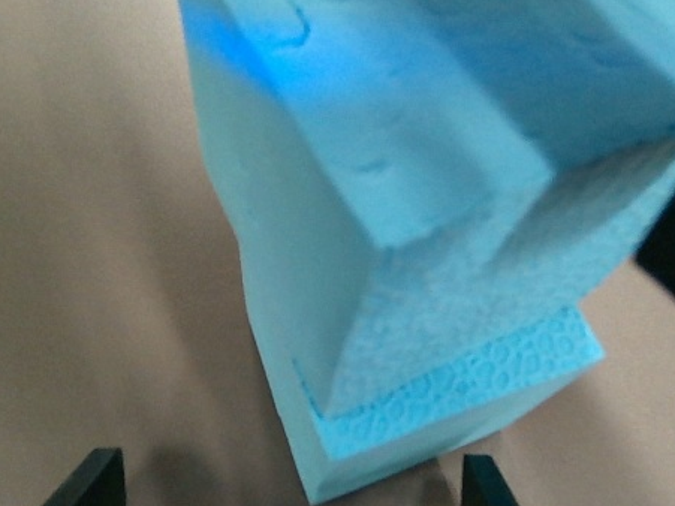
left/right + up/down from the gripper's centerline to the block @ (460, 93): 0.023 m right / 0.088 m up
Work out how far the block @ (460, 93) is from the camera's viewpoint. 0.061 m
